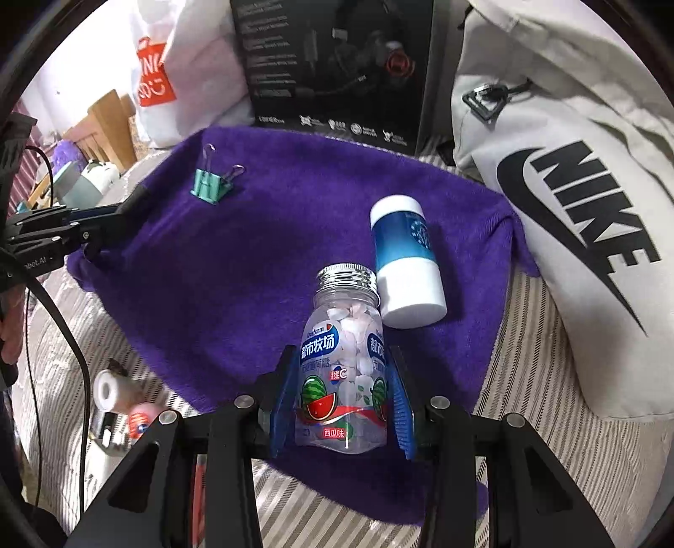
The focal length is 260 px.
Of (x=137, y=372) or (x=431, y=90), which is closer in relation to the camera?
(x=137, y=372)

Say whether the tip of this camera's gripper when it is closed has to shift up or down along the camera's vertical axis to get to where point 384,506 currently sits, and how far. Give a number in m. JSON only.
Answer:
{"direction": "down", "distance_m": 0.073}

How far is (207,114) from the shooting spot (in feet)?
0.787

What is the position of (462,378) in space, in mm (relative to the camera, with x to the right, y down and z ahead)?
(56, 43, 107)

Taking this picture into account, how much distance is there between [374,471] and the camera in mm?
106

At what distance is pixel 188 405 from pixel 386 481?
126mm

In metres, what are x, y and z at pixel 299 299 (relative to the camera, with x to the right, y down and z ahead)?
(-0.026, 0.007, 0.159)

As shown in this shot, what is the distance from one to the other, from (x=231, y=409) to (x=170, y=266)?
161mm

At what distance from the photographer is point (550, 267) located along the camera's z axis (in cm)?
12.8

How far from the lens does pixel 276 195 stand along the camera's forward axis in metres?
0.205

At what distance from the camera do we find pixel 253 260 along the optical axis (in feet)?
0.573

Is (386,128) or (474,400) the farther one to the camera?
(386,128)

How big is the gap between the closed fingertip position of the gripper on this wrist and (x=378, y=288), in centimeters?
4.0

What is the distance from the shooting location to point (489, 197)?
152 millimetres

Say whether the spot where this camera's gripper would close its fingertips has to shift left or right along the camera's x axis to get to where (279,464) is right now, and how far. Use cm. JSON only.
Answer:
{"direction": "left", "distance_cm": 3.1}

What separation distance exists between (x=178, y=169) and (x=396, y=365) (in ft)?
0.933

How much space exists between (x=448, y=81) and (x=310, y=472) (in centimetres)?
30.7

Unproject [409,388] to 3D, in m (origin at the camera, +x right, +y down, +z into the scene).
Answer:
(0.023, 0.034, 0.081)

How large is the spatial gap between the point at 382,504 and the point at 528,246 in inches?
7.20

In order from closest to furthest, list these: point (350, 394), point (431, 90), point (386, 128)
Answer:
1. point (350, 394)
2. point (431, 90)
3. point (386, 128)

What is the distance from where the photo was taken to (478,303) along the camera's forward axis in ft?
0.422

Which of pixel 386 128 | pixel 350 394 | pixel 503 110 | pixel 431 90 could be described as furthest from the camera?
pixel 386 128

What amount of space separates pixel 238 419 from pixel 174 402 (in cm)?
11.1

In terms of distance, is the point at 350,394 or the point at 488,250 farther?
the point at 488,250

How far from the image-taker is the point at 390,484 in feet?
0.333

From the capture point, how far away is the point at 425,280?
124mm

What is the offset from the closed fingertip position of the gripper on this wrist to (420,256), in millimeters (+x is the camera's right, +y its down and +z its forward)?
(40, -52, 1)
